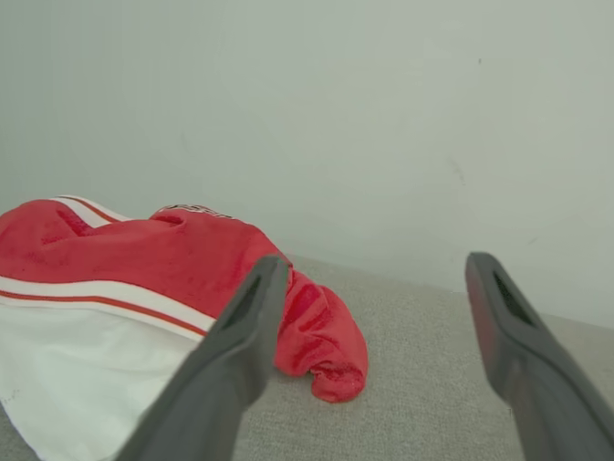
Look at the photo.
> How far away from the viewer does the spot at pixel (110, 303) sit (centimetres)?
25.8 centimeters.
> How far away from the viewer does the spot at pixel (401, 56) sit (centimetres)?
58.7 centimeters.
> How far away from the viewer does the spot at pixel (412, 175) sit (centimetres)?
65.2 centimeters.
